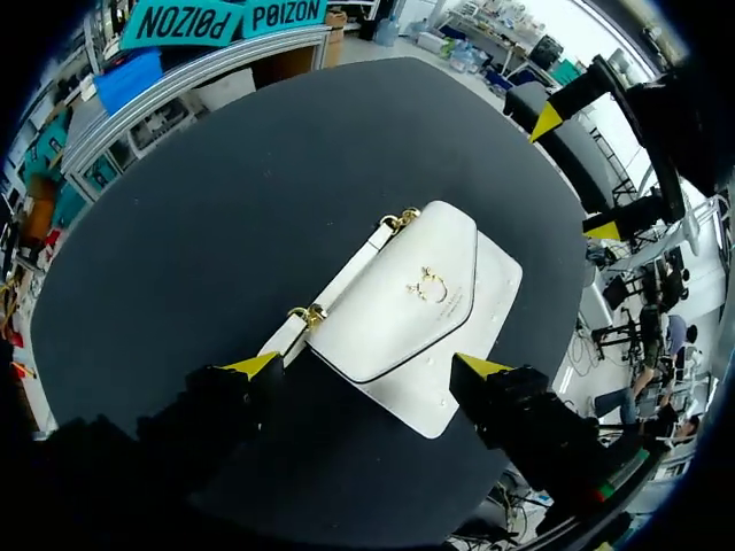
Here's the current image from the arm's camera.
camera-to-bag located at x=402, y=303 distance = 198 mm
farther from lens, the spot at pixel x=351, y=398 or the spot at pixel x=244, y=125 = the spot at pixel x=244, y=125
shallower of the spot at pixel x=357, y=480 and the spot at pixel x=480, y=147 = the spot at pixel x=357, y=480
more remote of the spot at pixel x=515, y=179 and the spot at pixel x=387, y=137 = the spot at pixel x=515, y=179
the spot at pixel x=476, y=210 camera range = 331 mm
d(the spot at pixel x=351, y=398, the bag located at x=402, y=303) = 107 mm
